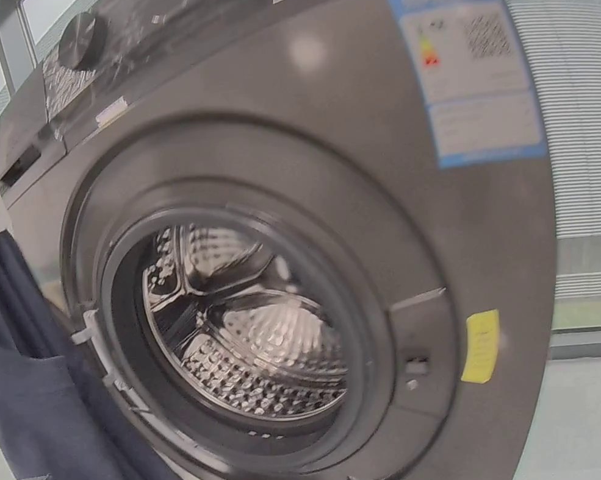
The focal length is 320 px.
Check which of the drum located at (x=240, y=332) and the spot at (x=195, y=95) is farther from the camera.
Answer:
drum located at (x=240, y=332)
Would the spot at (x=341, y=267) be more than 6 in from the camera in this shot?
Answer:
Yes.
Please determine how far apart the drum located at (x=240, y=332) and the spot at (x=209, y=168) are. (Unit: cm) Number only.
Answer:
46.6
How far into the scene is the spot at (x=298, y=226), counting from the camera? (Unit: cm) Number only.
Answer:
24.4
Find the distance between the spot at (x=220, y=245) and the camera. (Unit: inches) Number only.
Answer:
24.1
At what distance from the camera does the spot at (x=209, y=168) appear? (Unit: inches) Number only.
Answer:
9.9
